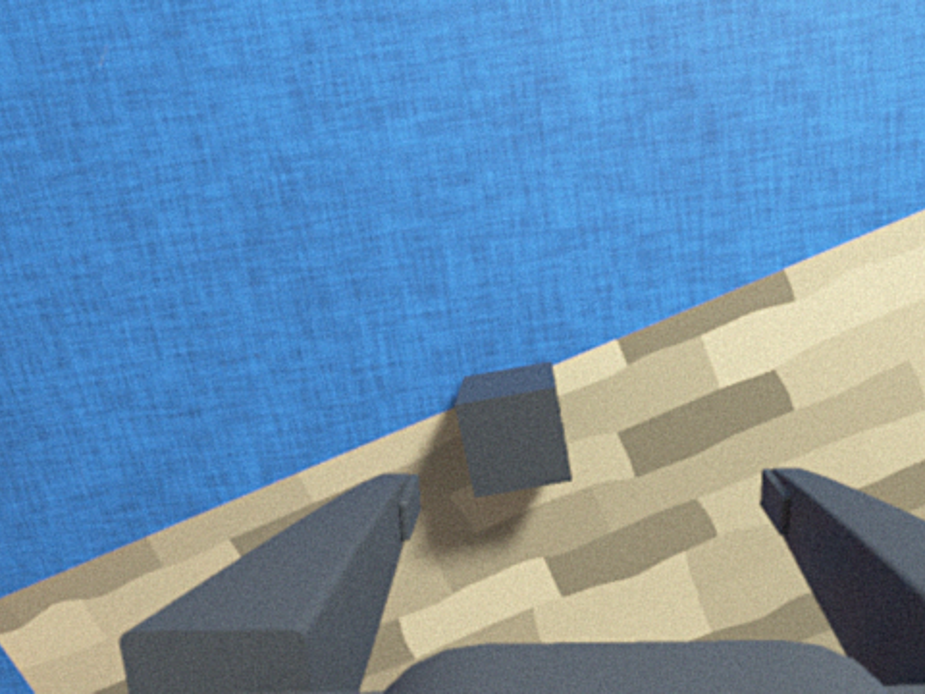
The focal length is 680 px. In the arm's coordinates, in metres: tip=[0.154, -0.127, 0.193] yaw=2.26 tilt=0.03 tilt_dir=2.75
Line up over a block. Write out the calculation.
Block: pixel (513, 430)
Where the gripper would land: (559, 343)
Offset right in the image ≈ -0.021 m
Offset up in the image ≈ -0.025 m
Image right, in the arm's axes = (cos(yaw), sin(yaw)) = (cos(2.26), sin(2.26)) = (-0.636, 0.772)
Image up, in the arm's axes = (-sin(yaw), cos(yaw)) = (-0.772, -0.636)
Move = offset right · image right + offset up · image up = -0.021 · (-0.636, 0.772) + (-0.025) · (-0.772, -0.636) = (0.033, 0.000) m
Goal = tip + move = (0.154, -0.127) + (0.033, 0.000) = (0.187, -0.127) m
Length of the move = √(0.033² + 0.000²) = 0.033 m
Lined up before the move (within 0.02 m)? 0.033 ≥ 0.02, so no
